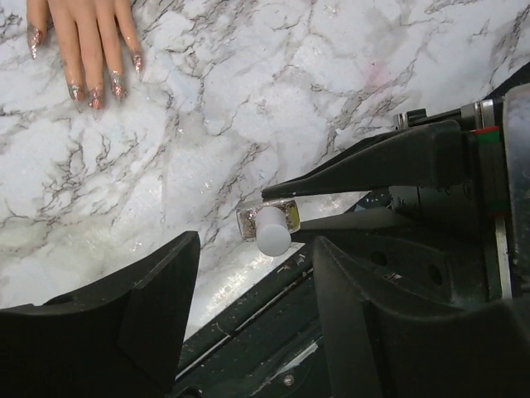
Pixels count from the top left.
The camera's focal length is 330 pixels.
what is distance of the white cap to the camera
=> roughly 145 mm
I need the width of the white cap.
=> roughly 14 mm
